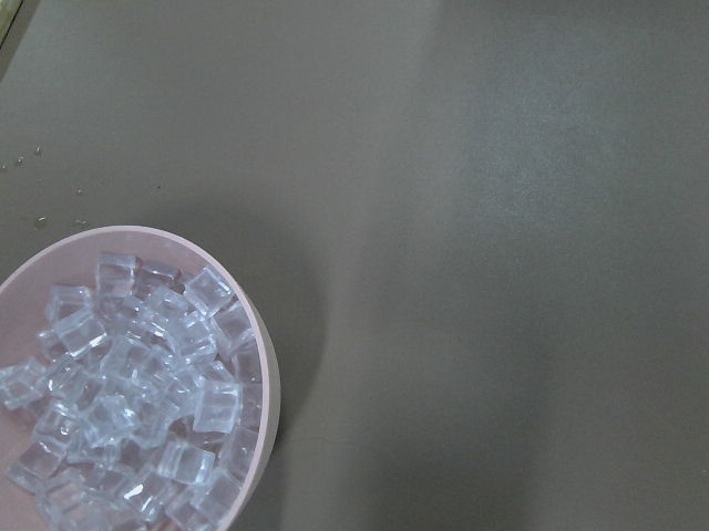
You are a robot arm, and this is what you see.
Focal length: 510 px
[request] What distance separates the point at (206, 499) from the camera? Roughly is fine.
[reply] about 0.28 m
[request] Please estimate how far the point at (478, 160) lies from the point at (633, 503). Roughly is fine.
[reply] about 0.24 m
[request] Range to the point at (337, 385)? Roughly is fine.
[reply] about 0.35 m
[request] So how far away from us is the point at (557, 37) in this picture? Roughly is fine.
[reply] about 0.38 m
[request] Tell me which of the point at (140, 206) and the point at (248, 439) is more distant from the lens.
[reply] the point at (140, 206)
[request] Which of the point at (633, 503) and the point at (478, 160) is at the greater distance from the camera?
[reply] the point at (478, 160)
